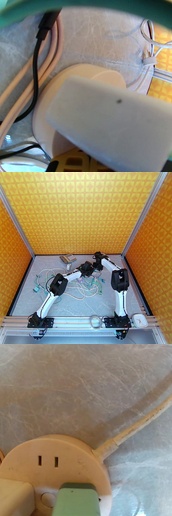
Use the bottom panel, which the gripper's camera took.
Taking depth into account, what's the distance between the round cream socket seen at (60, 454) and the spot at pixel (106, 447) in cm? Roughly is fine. Roughly 5cm
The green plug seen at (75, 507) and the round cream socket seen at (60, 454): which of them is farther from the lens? The round cream socket
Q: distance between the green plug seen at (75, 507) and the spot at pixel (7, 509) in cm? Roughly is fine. Roughly 4cm
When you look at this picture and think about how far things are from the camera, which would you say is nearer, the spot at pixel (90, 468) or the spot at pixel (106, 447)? The spot at pixel (90, 468)
